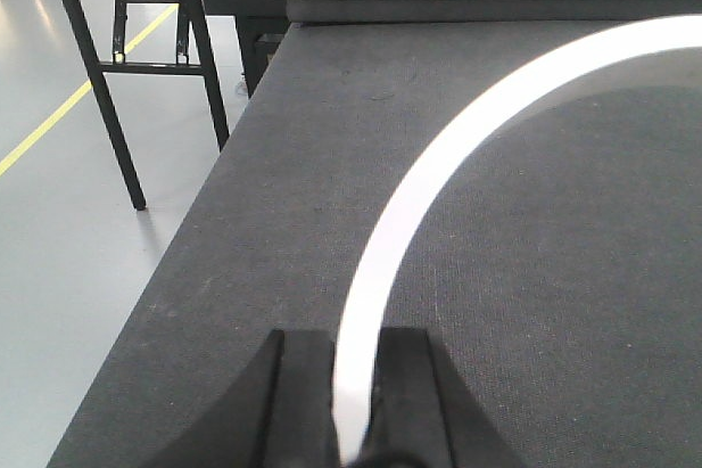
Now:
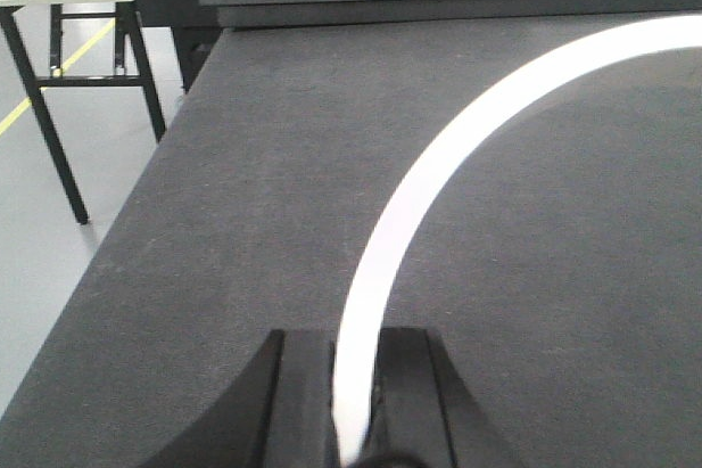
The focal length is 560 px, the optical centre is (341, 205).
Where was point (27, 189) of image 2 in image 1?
[87, 172]
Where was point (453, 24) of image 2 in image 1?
[549, 26]
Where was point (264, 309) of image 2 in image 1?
hidden
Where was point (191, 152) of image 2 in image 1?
[254, 167]
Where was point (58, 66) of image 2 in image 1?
[121, 51]
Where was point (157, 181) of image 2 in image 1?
[216, 201]
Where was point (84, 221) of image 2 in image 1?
[142, 207]
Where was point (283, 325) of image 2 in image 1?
hidden
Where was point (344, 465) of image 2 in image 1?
moved
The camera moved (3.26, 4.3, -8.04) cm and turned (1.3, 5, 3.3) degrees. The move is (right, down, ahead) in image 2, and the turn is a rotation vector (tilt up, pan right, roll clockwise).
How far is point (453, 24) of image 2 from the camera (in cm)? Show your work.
Match in image 1: (549, 26)
Lens distortion: small
With the camera's turn undone = (549, 26) rotated by (-1.3, -5, -3.3) degrees = (484, 35)
Parallax in x = 484 - 453 = 31 px
Pixels from centre = 484 - 341 = 143 px
Depth = (focal length · move right - pixels from centre · move ahead) / parallax = (560 · 3.26 - 143 · (-8.04)) / 31 = (1825.6 - (-1149.72)) / 31 = 2975.32 / 31 = 96.0 cm
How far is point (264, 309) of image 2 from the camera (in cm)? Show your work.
Match in image 1: hidden, so can't triangulate
Estimated depth ≈ 43.7 cm
